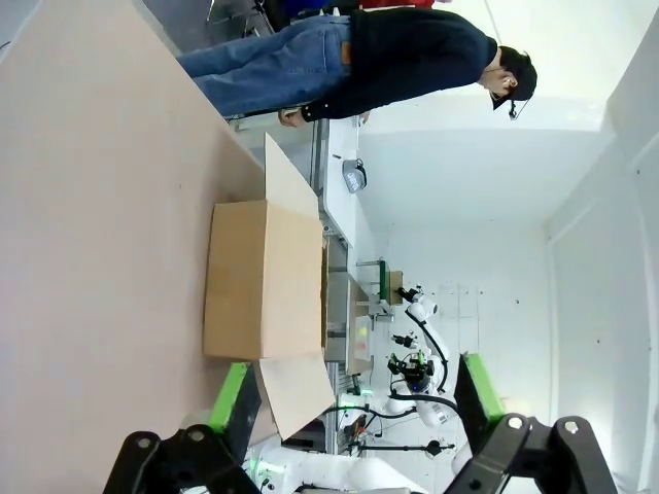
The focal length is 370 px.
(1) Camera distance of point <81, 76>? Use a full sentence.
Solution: Point <81, 76> has a depth from the camera of 30.0 cm.
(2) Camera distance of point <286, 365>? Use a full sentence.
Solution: Point <286, 365> has a depth from the camera of 65.0 cm.
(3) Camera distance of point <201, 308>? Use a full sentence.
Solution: Point <201, 308> has a depth from the camera of 55.2 cm.
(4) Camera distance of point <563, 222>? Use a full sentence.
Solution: Point <563, 222> has a depth from the camera of 257.4 cm.
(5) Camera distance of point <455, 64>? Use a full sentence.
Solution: Point <455, 64> has a depth from the camera of 102.2 cm.
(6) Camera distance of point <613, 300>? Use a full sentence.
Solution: Point <613, 300> has a depth from the camera of 188.0 cm.
